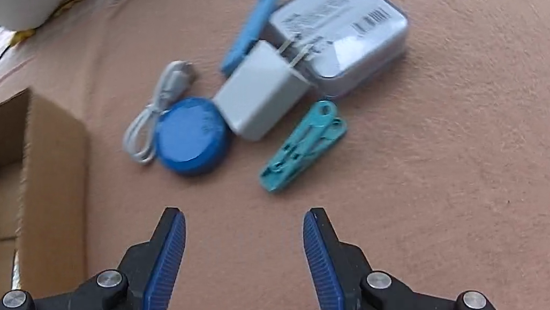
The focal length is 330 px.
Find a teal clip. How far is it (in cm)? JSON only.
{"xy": [303, 153], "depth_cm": 16.8}
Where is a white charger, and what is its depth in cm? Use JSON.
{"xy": [261, 97], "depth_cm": 17.9}
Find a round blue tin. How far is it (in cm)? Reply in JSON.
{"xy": [194, 137], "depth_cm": 20.0}
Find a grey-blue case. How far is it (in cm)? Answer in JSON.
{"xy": [341, 32], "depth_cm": 18.2}
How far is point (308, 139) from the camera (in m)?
0.17
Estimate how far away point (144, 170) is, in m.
0.22
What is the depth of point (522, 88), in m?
0.15
